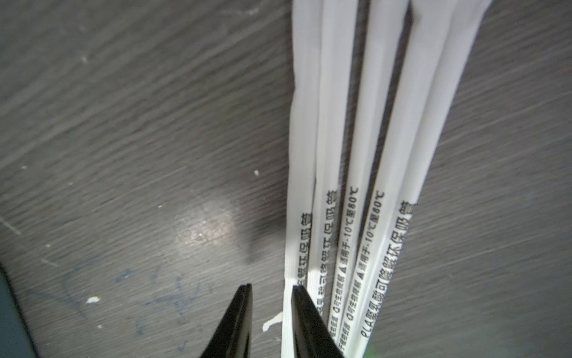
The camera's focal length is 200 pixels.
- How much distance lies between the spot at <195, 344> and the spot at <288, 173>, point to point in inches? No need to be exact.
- 5 inches
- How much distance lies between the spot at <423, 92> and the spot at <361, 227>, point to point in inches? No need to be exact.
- 2 inches
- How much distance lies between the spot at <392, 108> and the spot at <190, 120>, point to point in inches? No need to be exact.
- 3 inches
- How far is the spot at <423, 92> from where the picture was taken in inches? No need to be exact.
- 3 inches
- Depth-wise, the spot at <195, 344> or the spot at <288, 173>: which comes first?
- the spot at <288, 173>
